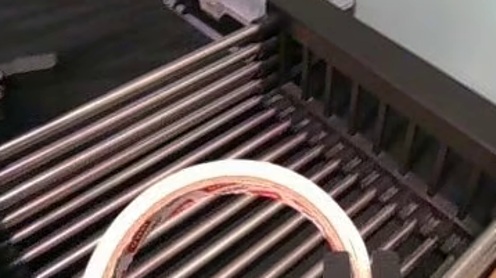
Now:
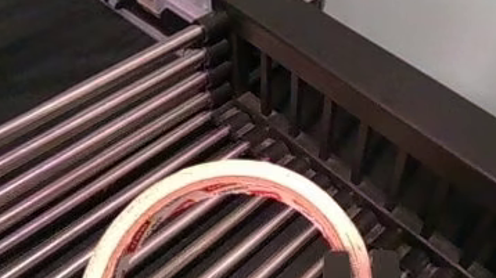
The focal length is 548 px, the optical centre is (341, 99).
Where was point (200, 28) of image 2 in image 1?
[255, 27]
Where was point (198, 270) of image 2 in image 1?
[249, 215]
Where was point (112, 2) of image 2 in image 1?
[179, 8]
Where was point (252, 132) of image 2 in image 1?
[293, 113]
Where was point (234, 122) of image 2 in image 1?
[279, 105]
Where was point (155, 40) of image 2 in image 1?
[212, 40]
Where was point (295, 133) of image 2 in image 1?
[328, 114]
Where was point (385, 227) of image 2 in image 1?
[399, 188]
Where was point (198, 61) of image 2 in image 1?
[251, 55]
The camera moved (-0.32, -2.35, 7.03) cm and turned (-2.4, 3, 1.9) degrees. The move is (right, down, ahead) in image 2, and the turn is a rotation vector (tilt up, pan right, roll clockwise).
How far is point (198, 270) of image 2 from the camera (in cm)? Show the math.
In image 1: (249, 215)
Lens distortion: small
Without the rotation = (249, 215) rotated by (2.4, -3, -1.9) degrees = (224, 196)
Disparity in y = 196 − 270 = -74 px
Pixels from centre = 196 − 99 = 97 px
Depth = (focal length × move down − pixels from centre × move ahead) ÷ disparity = (548 × (-2.35) − 97 × 7.03) ÷ (-74) = (-1287.8 − 681.91) ÷ (-74) = -1969.71 ÷ (-74) = 26.6 cm
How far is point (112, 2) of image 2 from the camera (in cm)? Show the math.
In image 1: (179, 8)
Lens distortion: small
Without the rotation = (179, 8) rotated by (2.4, -3, -1.9) degrees = (142, -12)
Disparity in x = 142 − 112 = 30 px
Pixels from centre = 142 − 341 = -199 px
Depth = (focal length × move right − pixels from centre × move ahead) ÷ disparity = (548 × (-0.32) − (-199) × 7.03) ÷ 30 = (-175.36 − (-1398.97)) ÷ 30 = 1223.61 ÷ 30 = 40.8 cm
